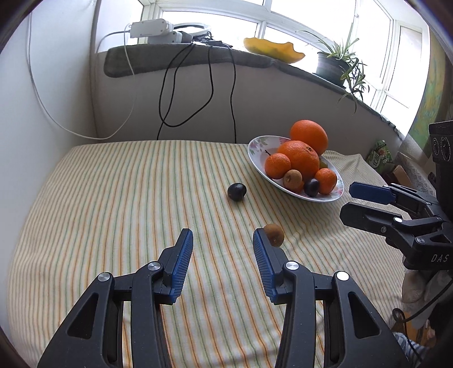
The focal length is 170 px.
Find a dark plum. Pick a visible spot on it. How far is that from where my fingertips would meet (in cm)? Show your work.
Where the fingertips would meet: pixel (222, 233), depth: about 13.1 cm
Dark plum: pixel (236, 192), depth: about 21.7 cm
Ahead = object depth - fingertip depth = 21.7 - 13.1 = 8.6 cm
Right of the fingertips: about 1.7 cm
Down from the fingertips: about -3.0 cm
Total distance = sqrt(ahead^2 + right^2 + down^2) = sqrt(8.6^2 + 1.7^2 + (-3.0)^2) = 9.3 cm
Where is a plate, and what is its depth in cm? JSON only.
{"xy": [256, 147], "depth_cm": 28.8}
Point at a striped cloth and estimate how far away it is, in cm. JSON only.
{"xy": [113, 204], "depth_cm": 18.4}
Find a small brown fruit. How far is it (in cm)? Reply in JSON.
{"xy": [273, 235], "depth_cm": 17.1}
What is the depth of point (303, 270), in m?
0.071
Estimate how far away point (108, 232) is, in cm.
15.5
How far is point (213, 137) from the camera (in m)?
0.476
